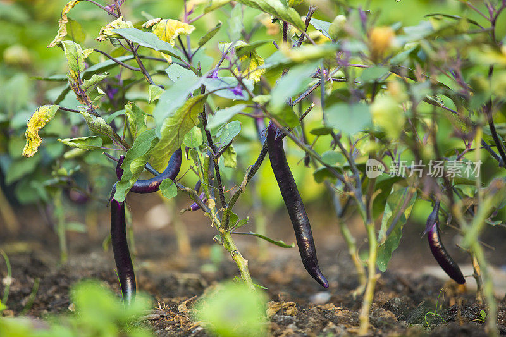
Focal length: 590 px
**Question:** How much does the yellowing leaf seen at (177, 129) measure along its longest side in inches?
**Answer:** 4.5 inches

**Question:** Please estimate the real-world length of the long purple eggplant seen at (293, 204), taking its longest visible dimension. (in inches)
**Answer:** 9.7 inches

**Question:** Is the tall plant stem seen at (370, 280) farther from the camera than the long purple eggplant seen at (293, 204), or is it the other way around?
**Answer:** the long purple eggplant

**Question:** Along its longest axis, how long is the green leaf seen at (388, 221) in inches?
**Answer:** 5.1 inches

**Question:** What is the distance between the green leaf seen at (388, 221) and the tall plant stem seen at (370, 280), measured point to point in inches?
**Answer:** 6.4 inches

